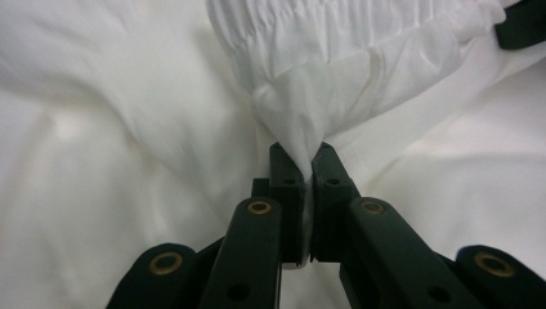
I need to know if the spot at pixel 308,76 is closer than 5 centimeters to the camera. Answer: No
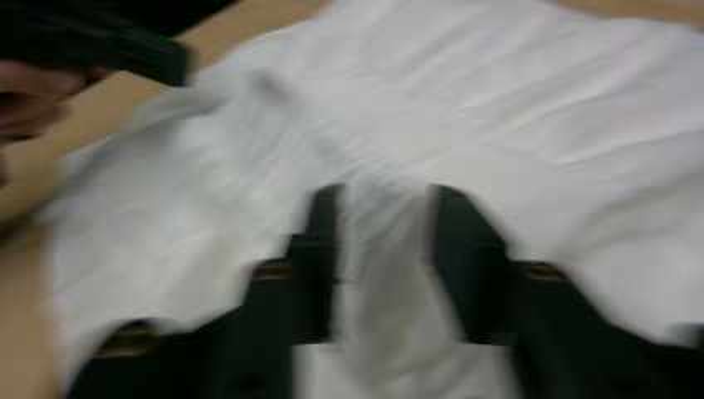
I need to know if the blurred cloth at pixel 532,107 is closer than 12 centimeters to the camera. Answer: No
